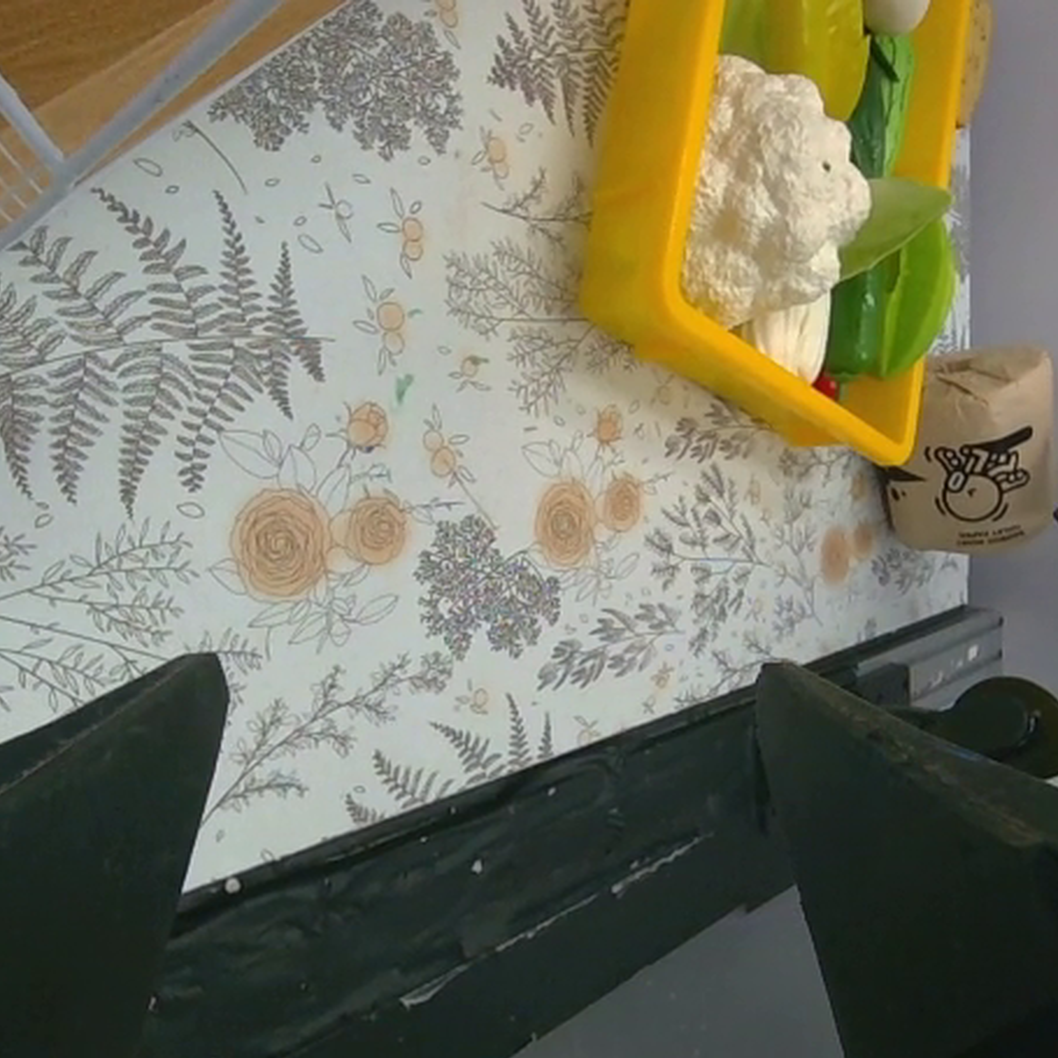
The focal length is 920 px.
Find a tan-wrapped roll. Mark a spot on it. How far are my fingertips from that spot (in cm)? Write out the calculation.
Where the fingertips would meet: pixel (487, 677), depth ≈ 14.9 cm
Tan-wrapped roll: pixel (975, 487), depth ≈ 57.2 cm
Ahead = object depth - fingertip depth = 57.2 - 14.9 = 42.3 cm
Right of the fingertips ≈ 30.4 cm
Down from the fingertips ≈ -6.8 cm
Total distance = √(ahead² + right² + down²) = √(42.3² + 30.4² + (-6.8)²) = 52.5 cm
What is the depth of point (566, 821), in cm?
43.8
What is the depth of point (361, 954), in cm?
36.0
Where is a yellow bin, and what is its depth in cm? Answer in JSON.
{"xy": [666, 70], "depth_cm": 39.0}
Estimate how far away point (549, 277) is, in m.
0.408
